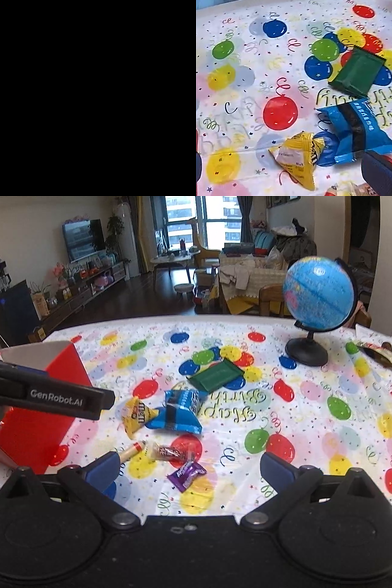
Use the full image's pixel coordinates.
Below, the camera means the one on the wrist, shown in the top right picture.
In the real scene, the green packet located at (356, 71) and the yellow packet located at (300, 160) are separated by 159 millimetres, point to point.
The real width of the green packet located at (356, 71) is roughly 49 millimetres.
Between the blue packet located at (354, 133) and the green packet located at (356, 71), the lens is nearest to the blue packet.
